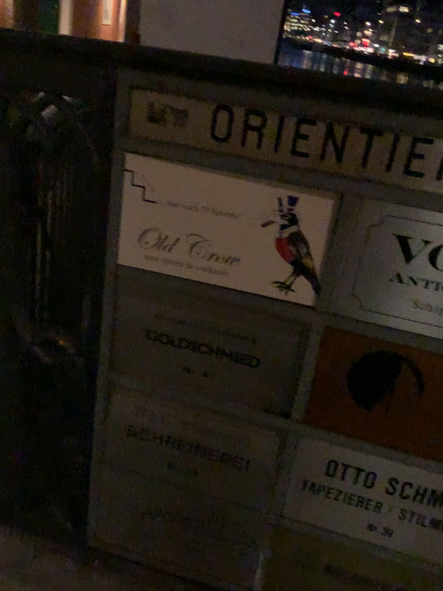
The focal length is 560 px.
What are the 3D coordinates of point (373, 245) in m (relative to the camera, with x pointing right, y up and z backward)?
(0.21, 0.07, -0.78)

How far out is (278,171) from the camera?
2.58 feet

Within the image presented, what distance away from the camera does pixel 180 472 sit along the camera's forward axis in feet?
3.40

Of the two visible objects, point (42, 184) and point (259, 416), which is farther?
point (42, 184)

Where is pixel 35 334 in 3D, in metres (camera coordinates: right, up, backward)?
(-0.36, -0.08, -1.09)

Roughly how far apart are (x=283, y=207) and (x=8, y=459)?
0.87 metres

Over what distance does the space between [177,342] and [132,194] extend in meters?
0.26

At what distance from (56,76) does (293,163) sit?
390 millimetres

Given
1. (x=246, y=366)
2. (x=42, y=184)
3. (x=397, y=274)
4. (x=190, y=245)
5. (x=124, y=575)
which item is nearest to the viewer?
(x=397, y=274)

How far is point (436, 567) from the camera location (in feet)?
3.18

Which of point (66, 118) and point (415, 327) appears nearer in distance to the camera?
point (415, 327)

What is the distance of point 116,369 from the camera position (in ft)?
3.28

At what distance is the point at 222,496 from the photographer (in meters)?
1.03

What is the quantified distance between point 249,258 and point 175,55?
0.31m

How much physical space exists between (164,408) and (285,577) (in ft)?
1.31

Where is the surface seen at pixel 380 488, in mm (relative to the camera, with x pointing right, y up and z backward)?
(262, -317, -937)

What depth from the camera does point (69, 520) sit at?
1459 millimetres

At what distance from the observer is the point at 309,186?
2.57ft

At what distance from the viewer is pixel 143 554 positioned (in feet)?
3.76

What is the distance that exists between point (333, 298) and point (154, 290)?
0.29m

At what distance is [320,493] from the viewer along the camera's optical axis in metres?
0.97

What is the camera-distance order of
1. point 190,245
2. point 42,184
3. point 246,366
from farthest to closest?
point 42,184 → point 246,366 → point 190,245

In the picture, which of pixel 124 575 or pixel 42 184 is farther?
pixel 42 184
